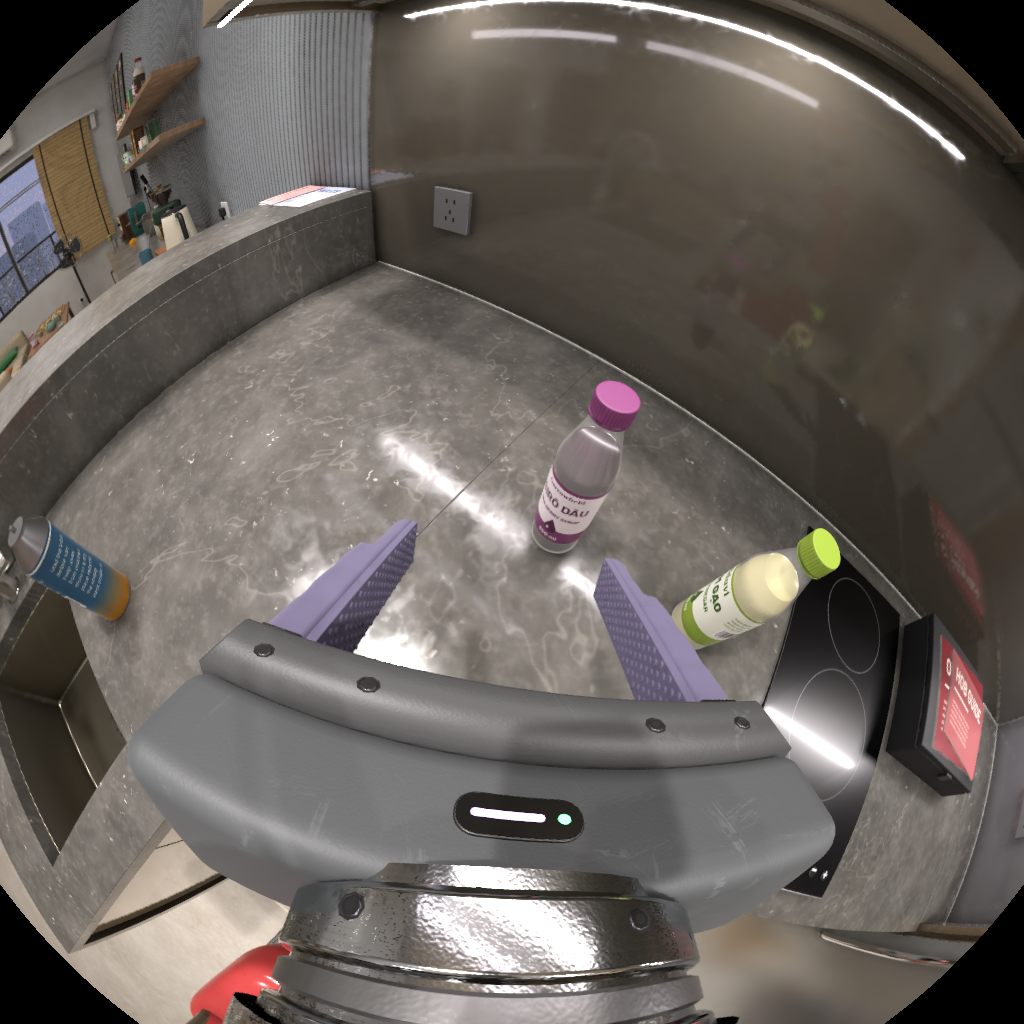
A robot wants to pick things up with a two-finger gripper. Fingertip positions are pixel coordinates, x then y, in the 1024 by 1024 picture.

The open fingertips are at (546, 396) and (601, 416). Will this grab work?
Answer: No

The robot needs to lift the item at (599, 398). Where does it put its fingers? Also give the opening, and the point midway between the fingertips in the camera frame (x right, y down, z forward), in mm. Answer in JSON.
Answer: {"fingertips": [[572, 410], [638, 441]], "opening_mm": 55, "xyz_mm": [70, -65, 276]}

